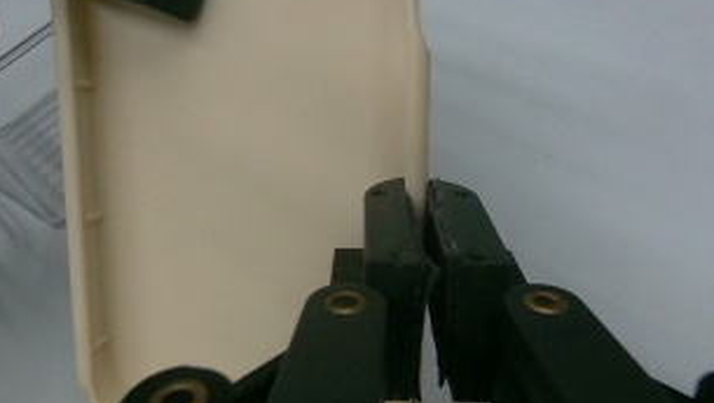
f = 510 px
How far from the camera would you say the surface at [478, 33] is?
Answer:
23.7 cm
I want to know how far the surface at [78, 174] is from the camera.
Answer:
9.9 cm
what is the distance from camera to the surface at [38, 97] minus the distance to the surface at [106, 244]
Answer:
18.2 cm
